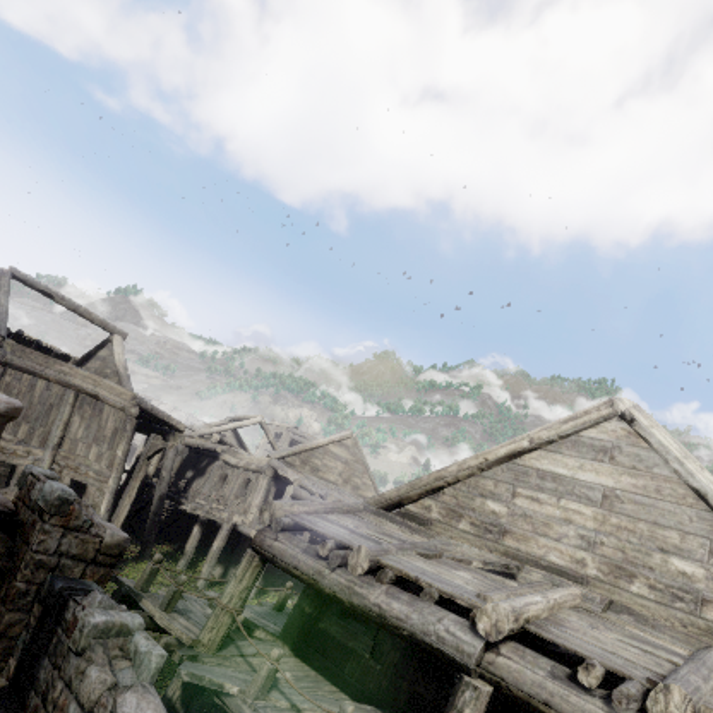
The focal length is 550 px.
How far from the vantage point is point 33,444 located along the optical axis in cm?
1825

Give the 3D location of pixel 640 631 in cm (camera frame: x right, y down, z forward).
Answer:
(381, 373, 692)

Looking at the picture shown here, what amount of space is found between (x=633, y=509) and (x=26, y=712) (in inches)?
354

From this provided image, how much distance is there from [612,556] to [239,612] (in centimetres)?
600

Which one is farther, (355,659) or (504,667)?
(355,659)

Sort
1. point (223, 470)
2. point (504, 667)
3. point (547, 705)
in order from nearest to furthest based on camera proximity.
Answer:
point (547, 705) < point (504, 667) < point (223, 470)

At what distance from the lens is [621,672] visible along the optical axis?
17.5 ft

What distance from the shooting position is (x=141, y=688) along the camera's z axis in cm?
625

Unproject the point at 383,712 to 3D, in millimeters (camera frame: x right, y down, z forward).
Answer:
(425, 5645, 7938)

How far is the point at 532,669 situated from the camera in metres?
5.66

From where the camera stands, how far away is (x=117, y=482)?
20016 mm

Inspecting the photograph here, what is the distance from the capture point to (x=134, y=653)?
6668 millimetres

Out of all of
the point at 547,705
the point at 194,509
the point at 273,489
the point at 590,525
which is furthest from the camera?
the point at 273,489

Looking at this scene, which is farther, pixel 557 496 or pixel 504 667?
pixel 557 496

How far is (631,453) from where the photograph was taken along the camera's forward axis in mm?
8348

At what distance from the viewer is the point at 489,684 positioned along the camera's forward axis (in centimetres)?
590

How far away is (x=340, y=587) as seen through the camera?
754 centimetres

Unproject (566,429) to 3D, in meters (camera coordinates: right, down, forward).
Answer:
(3.51, 1.29, 9.09)

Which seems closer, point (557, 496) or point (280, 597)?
point (557, 496)

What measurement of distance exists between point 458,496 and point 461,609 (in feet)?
6.81

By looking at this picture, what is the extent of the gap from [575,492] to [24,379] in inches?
688

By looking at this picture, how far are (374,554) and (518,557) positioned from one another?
270 cm

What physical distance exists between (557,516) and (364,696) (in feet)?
14.6
